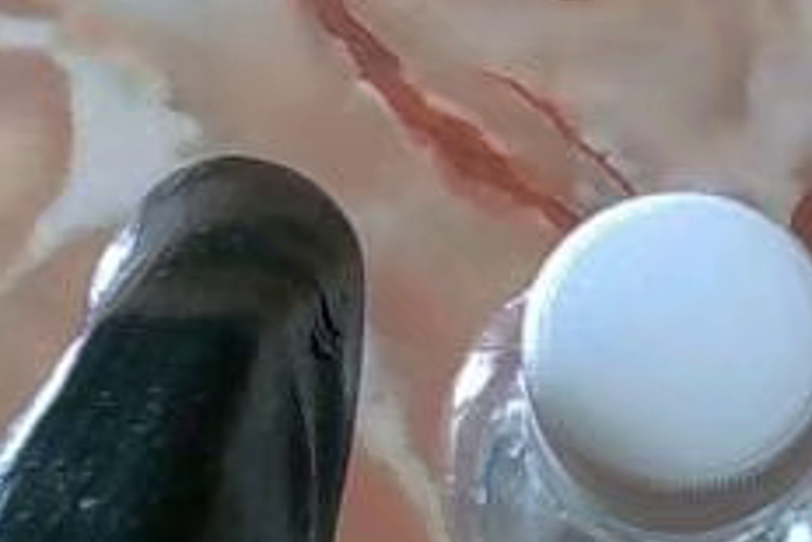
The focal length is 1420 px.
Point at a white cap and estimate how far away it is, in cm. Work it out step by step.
Pixel: (684, 326)
Edges: (684, 194), (684, 529)
Apparent size = 529 - 194 = 335 px
Physical size ≈ 3.1 cm
Distance = focal length × physical size / apparent size = 1420 × 3.1 / 335 = 13.1 cm
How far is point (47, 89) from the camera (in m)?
0.30
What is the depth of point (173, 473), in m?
0.07
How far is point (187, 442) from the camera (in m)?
0.07
